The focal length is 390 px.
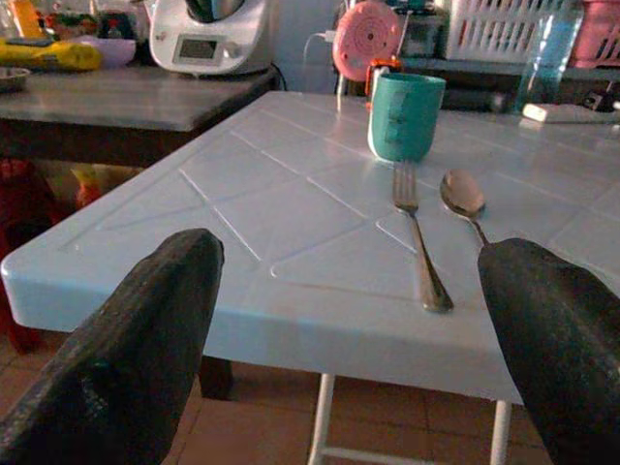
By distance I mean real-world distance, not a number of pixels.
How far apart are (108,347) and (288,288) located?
18.4cm

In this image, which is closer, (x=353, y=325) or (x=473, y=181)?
(x=353, y=325)

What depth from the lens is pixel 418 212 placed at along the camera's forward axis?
1.120ft

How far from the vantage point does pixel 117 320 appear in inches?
2.44

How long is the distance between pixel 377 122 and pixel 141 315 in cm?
41.6

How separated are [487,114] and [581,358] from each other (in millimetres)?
779

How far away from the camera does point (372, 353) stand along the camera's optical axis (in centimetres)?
21.7

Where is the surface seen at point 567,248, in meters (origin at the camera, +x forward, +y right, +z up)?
(0.303, 0.199, -0.017)

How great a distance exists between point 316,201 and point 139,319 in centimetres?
29.6

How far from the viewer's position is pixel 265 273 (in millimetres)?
252

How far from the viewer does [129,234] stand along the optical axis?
0.937ft

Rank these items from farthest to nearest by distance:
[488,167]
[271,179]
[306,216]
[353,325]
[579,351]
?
[488,167] → [271,179] → [306,216] → [353,325] → [579,351]

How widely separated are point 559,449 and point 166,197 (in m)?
0.33

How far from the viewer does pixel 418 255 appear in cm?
27.9

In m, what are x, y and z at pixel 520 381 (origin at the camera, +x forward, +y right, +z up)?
(0.085, 0.045, -0.033)

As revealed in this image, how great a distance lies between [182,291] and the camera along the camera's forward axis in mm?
76

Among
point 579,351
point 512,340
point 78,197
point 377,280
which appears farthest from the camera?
point 78,197

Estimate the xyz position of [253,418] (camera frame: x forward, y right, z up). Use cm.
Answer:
(93.4, -13.7, -45.9)

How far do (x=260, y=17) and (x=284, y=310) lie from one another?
895 mm

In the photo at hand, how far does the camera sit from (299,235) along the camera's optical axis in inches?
11.67

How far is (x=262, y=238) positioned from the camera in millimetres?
291

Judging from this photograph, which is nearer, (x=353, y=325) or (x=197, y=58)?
(x=353, y=325)
